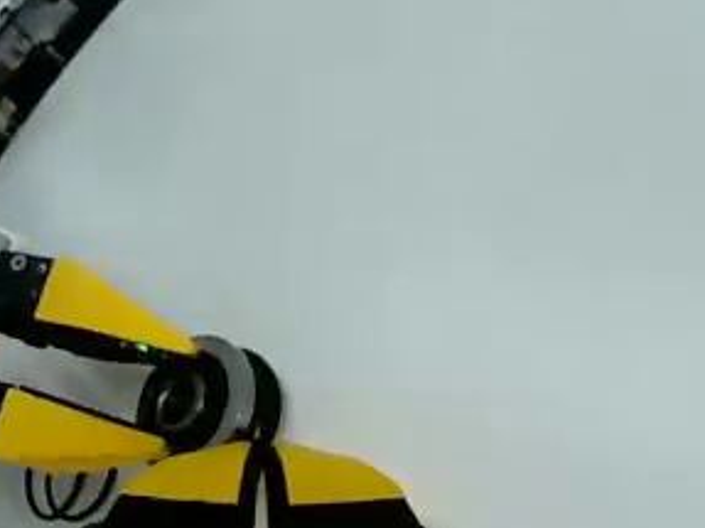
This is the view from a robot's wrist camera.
1. Please report the distance between the lens and the point at 3,67.
The estimated depth of the point at 3,67 from the camera is 291.1 cm.
2. Which sits closer to the camera, the point at 465,416 or the point at 8,133, in this frame?
Between the point at 465,416 and the point at 8,133, the one that comes first in depth is the point at 465,416.
3. What's the distance to the point at 6,413 from the camera position?
Along the camera's viewing axis, the point at 6,413 is 11.4 cm out.
4. I'm trying to figure out if the point at 381,455 or the point at 470,222 is closer to the camera. Which?
Between the point at 381,455 and the point at 470,222, the one closer to the camera is the point at 381,455.
5. From where this photo was taken, how far away is the point at 303,148?
In this image, the depth of the point at 303,148 is roughly 19.4 cm.
